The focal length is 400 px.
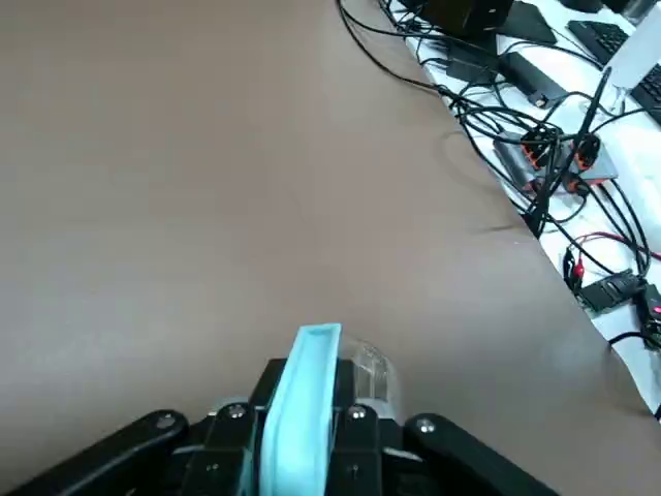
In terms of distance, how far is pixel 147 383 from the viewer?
0.33 metres

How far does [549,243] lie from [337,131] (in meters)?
0.32

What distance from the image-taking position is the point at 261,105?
55.3cm

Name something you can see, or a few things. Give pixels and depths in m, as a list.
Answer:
- light blue cap (305, 397): 0.119 m

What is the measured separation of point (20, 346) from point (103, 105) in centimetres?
31.2

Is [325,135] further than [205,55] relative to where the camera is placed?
No

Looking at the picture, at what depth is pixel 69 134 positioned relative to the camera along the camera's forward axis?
458 mm

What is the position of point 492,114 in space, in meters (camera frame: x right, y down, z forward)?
(0.262, -0.229, 0.653)

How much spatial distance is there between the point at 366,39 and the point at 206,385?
2.116ft

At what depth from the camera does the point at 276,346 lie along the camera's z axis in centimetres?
36.6

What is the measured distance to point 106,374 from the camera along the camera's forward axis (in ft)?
1.06

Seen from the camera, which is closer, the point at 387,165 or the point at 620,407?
the point at 620,407

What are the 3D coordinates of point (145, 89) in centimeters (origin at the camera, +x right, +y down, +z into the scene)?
(-24.8, -21.8, 52.6)

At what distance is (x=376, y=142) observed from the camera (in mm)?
558

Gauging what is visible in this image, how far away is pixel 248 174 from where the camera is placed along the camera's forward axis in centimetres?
47.7

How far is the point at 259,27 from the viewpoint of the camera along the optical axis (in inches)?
26.26

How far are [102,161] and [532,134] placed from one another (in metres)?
0.56

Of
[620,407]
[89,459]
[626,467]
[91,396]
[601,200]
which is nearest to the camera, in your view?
[89,459]
